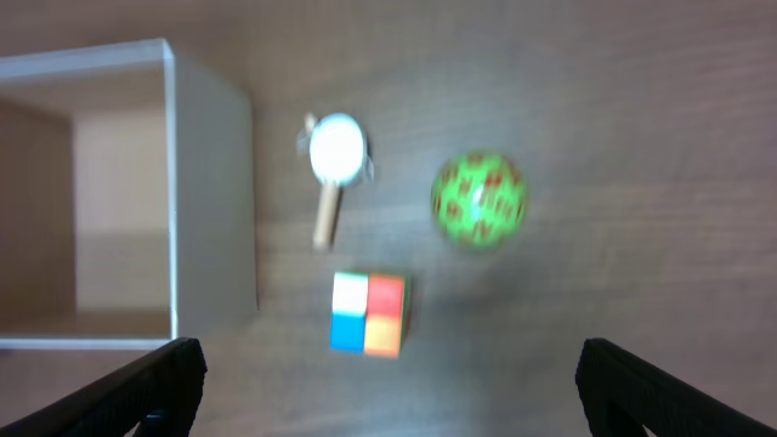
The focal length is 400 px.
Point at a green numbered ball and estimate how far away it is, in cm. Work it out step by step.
Position in the image: (478, 189)
Edge pixels: (431, 200), (526, 200)
Span in the image = 526 − 431 = 95 px
Physical span ≈ 6.1 cm
Distance = focal length × physical span / span in the image = 400 × 6.1 / 95 = 25.7 cm
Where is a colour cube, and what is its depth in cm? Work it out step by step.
Position in the image: (370, 299)
Edge pixels: (367, 353), (372, 275)
Span in the image = √((372 − 367)² + (353 − 275)²) = 78 px
Physical span ≈ 5.4 cm
Distance = focal length × physical span / span in the image = 400 × 5.4 / 78 = 27.7 cm
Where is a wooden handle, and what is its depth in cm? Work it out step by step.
Position in the image: (330, 189)
Edge pixels: (321, 249), (332, 183)
Span in the image = √((332 − 321)² + (249 − 183)²) = 67 px
Physical span ≈ 5.3 cm
Distance = focal length × physical span / span in the image = 400 × 5.3 / 67 = 31.6 cm
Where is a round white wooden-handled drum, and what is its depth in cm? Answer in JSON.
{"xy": [338, 145], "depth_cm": 31.5}
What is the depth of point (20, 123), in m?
0.323
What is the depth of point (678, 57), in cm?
28.8
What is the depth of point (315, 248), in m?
0.330
